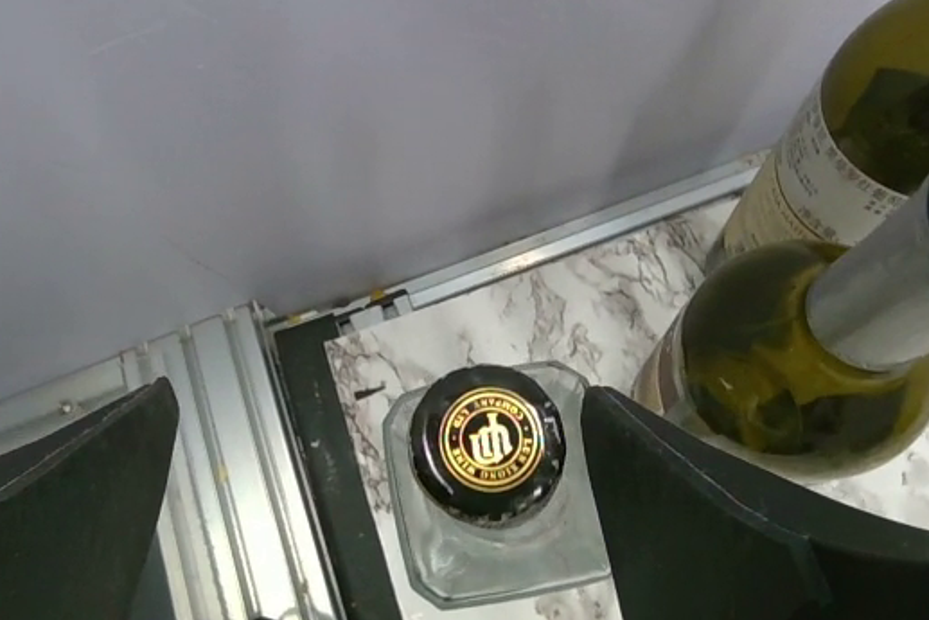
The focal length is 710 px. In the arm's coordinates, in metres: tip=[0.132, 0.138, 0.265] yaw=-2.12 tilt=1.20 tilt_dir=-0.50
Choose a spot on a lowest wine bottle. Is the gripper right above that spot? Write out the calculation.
Lowest wine bottle: at (802, 360)
Spot straight below the gripper: (460, 495)
Error right in the image ≈ 0.104 m
Error up in the image ≈ 0.018 m
Image right, in the arm's axes = (cos(yaw), sin(yaw)) = (cos(-2.12), sin(-2.12)) = (-0.522, -0.853)
Image up, in the arm's axes = (-sin(yaw), cos(yaw)) = (0.853, -0.522)
Move = error right · image right + error up · image up = 0.104 · (-0.522, -0.853) + 0.018 · (0.853, -0.522) = (-0.039, -0.098) m
New position = tip + move = (0.132, 0.138) + (-0.039, -0.098) = (0.093, 0.040) m
Distance to move = √((-0.039)² + (-0.098)²) = 0.105 m
Lined up (within 0.02 m)? 0.105 ≥ 0.02, so no
